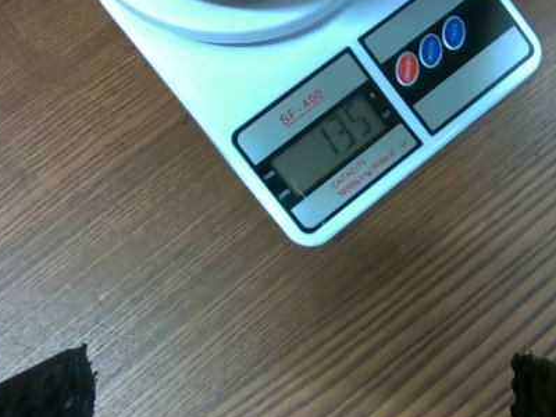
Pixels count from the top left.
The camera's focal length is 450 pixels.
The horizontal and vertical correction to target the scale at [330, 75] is 0.01 meters right and 0.04 meters up.
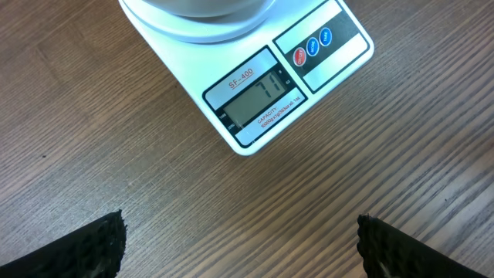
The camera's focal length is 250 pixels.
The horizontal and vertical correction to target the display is 0.02 meters right and 0.02 meters up.
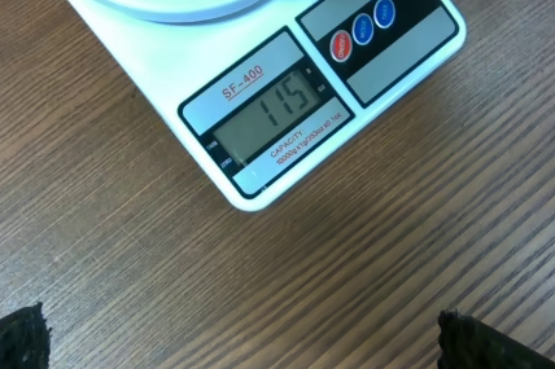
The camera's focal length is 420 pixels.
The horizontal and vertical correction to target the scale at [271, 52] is 0.01 meters right and 0.04 meters up.
